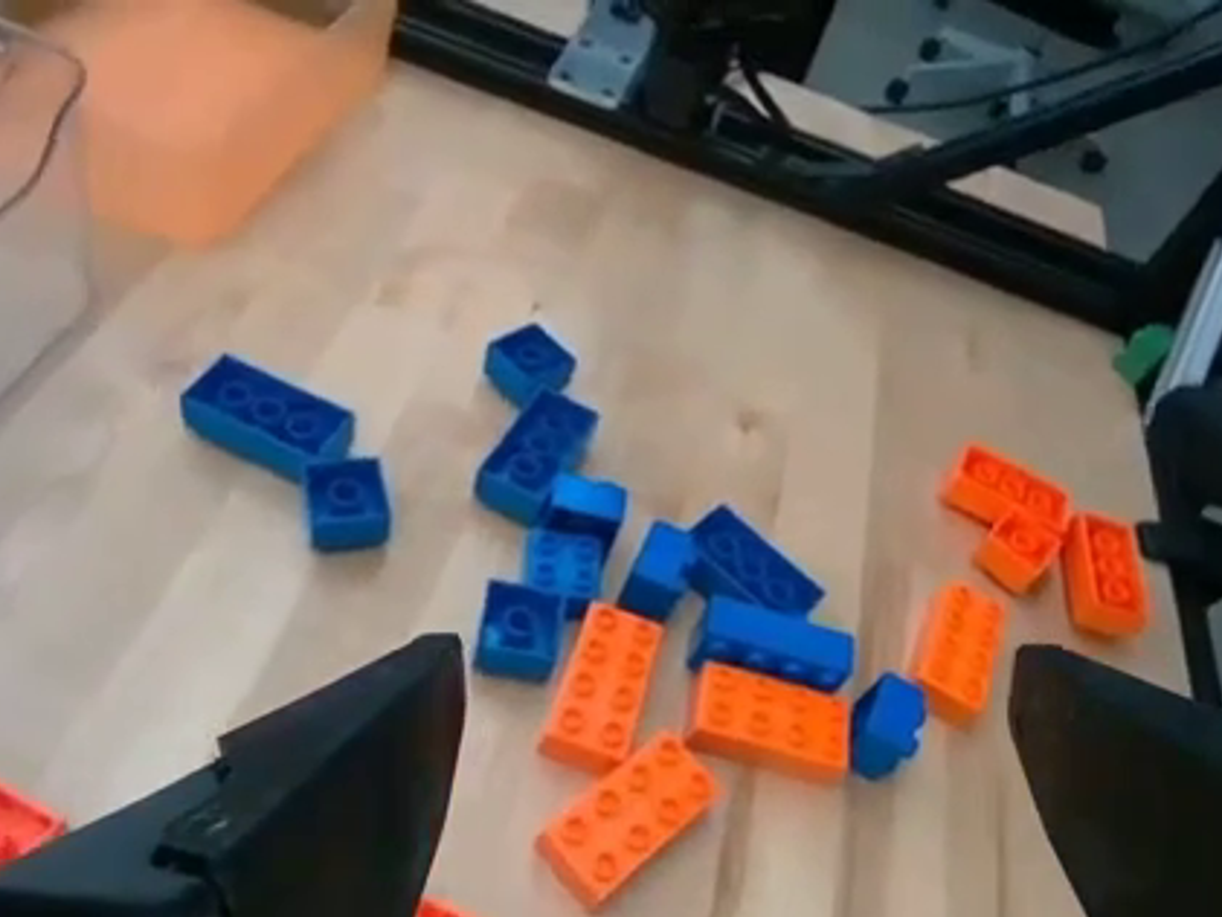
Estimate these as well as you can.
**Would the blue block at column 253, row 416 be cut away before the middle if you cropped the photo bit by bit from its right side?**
no

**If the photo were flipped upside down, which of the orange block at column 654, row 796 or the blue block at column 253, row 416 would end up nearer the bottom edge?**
the blue block

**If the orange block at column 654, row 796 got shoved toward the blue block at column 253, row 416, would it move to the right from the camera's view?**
no

